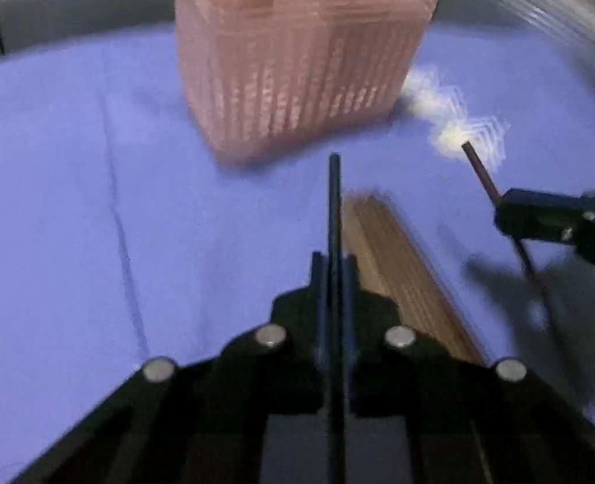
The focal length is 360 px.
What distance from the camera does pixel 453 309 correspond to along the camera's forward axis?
0.631ft

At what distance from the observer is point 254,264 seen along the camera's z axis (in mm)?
199

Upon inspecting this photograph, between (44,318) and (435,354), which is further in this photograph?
(44,318)

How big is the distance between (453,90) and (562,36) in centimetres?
40.2

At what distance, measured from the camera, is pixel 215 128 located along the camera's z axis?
203 mm

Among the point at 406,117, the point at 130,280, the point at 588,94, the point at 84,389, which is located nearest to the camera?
the point at 84,389

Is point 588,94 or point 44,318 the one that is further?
point 588,94

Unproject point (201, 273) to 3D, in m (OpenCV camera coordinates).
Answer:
(-0.052, 0.018, 0.190)

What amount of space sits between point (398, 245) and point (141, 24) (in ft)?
2.041

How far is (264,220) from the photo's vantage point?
0.213 meters

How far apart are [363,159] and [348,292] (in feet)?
0.547

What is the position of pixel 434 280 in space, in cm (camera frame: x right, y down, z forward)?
(8.2, 2.5, 20.8)

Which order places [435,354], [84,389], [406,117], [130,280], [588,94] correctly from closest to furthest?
1. [435,354]
2. [84,389]
3. [130,280]
4. [406,117]
5. [588,94]

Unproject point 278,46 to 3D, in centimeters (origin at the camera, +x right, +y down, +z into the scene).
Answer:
(-1.1, -9.6, 15.8)

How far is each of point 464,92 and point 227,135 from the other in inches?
10.50

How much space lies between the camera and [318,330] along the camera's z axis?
0.089m

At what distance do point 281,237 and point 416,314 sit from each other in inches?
3.52

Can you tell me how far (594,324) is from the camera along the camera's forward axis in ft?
0.657

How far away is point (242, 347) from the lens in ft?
0.274

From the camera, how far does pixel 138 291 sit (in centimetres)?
17.9

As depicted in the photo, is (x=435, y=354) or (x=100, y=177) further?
(x=100, y=177)

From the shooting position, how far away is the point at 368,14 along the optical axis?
166 mm

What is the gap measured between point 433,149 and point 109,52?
1.038 feet
